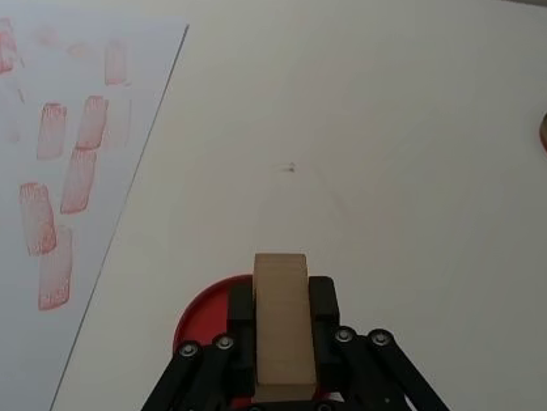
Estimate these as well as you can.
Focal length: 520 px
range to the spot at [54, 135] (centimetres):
26.5
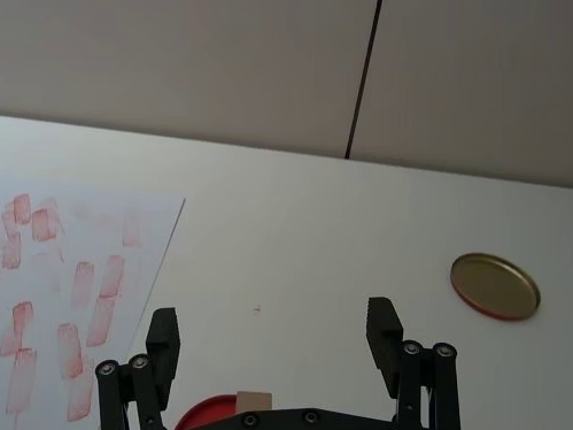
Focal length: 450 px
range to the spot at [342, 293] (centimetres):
34.0
